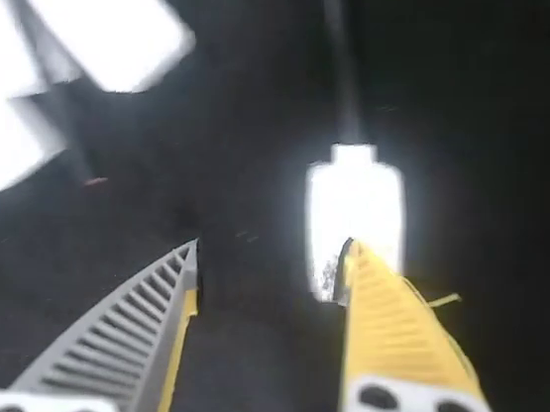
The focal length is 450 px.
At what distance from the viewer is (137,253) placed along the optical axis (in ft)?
0.589

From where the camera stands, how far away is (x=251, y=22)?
0.154 meters

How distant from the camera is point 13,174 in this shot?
5.73 inches

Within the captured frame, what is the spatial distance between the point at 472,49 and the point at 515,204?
0.063 m

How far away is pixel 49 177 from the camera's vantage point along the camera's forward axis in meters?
0.168

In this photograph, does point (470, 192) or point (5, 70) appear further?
point (470, 192)

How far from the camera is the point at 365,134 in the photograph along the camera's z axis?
0.554 feet

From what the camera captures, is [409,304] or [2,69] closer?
[409,304]

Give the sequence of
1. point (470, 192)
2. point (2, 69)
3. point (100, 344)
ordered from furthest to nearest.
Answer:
1. point (470, 192)
2. point (2, 69)
3. point (100, 344)

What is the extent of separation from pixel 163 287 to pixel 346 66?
10.2cm

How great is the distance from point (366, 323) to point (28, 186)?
0.137 m

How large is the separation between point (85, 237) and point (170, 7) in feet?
0.306

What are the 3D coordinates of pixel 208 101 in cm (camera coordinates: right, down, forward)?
(-2.4, -3.8, 16.2)

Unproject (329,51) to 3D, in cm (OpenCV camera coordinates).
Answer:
(1.9, -5.4, 15.8)

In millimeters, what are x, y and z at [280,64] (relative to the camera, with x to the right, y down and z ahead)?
(2, -50, 159)

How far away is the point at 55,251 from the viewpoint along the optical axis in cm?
17.8

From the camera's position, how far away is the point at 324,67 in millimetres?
160

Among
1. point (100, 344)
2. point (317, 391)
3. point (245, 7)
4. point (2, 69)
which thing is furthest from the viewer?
point (317, 391)

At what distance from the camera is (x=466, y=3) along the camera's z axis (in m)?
0.156

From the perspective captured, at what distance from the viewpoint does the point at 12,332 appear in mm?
189

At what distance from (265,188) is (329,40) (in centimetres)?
5.8

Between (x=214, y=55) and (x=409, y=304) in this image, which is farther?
(x=214, y=55)

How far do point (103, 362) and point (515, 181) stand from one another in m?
0.160
